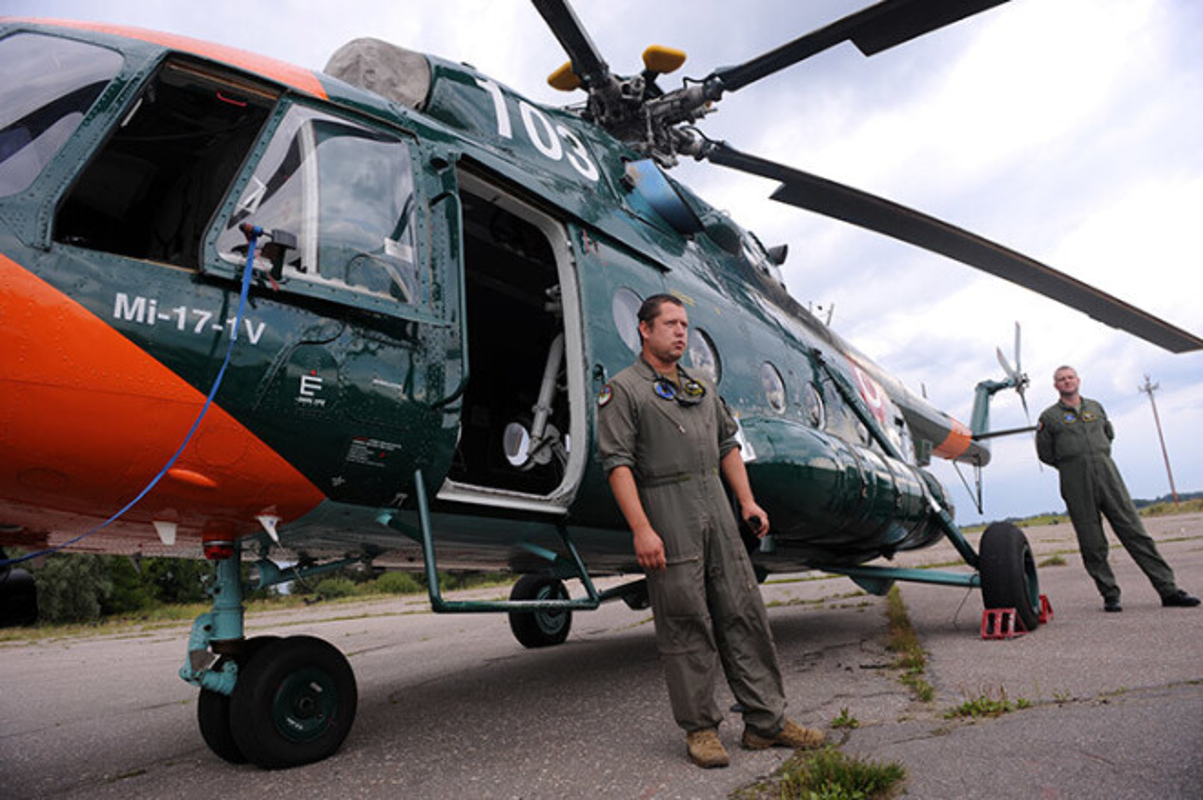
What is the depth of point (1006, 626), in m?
5.21
